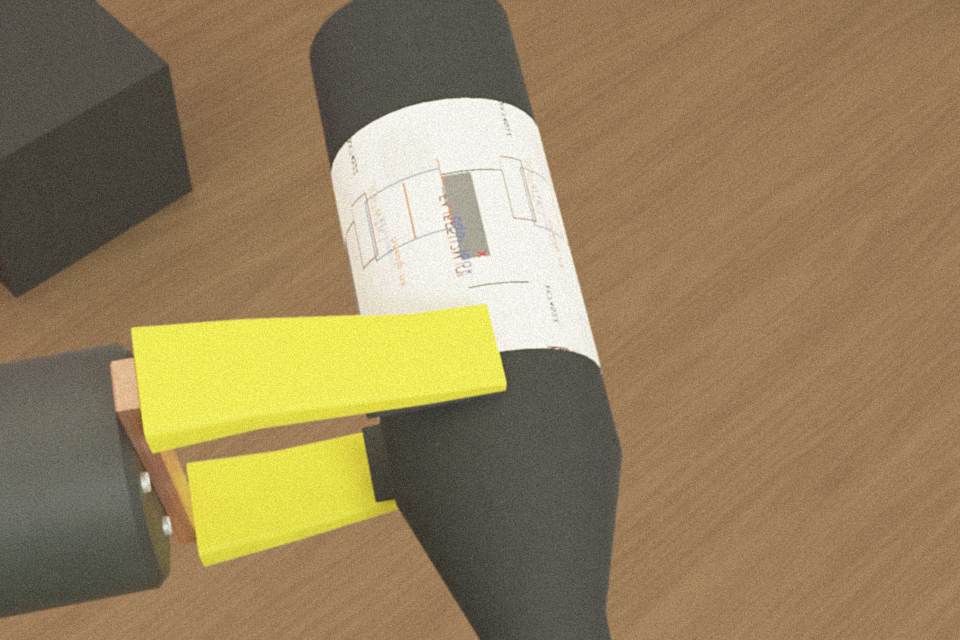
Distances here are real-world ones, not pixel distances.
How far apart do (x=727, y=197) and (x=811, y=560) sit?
538 mm

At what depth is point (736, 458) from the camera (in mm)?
1799

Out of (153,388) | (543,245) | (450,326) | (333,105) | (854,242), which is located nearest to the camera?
(153,388)

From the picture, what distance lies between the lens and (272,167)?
2.066 m

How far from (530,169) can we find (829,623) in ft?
4.443

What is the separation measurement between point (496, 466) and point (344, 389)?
0.137 ft

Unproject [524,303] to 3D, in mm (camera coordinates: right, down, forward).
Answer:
(11, -4, 394)

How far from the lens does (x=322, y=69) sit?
1.449ft

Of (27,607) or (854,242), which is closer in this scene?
(27,607)

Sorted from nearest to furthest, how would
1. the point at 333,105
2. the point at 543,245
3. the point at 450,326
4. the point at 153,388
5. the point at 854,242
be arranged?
the point at 153,388 < the point at 450,326 < the point at 543,245 < the point at 333,105 < the point at 854,242

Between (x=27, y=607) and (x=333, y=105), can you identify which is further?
(x=333, y=105)

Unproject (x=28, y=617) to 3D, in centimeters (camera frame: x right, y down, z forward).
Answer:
(-48.0, 31.6, 166.1)

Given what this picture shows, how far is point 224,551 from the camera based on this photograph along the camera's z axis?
1.429 feet

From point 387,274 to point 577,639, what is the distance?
0.105 metres

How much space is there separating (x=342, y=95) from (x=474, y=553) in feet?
0.443

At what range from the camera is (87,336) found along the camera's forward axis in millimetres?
1890

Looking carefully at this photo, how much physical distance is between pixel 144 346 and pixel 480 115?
0.114 m

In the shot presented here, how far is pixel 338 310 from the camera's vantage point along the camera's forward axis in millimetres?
1921

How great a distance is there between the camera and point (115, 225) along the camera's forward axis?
1967 mm

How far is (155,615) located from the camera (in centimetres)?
166.5

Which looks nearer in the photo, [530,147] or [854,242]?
[530,147]

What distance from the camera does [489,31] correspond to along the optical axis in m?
0.437

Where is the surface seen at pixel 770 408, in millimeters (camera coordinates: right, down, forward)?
(342, 104, 1843)
